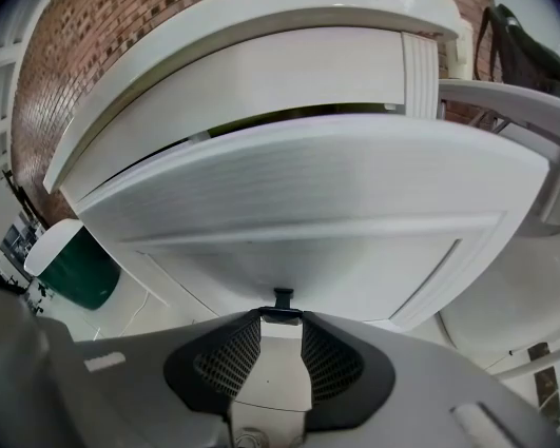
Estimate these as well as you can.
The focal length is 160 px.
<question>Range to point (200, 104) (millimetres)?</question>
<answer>180 millimetres</answer>
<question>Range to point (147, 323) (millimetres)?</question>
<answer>610 millimetres</answer>
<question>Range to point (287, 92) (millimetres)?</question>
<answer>164 millimetres</answer>
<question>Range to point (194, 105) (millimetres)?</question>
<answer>181 millimetres</answer>
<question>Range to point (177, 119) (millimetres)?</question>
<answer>193 millimetres</answer>
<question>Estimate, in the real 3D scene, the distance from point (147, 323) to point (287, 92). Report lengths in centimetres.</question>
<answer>108 centimetres</answer>
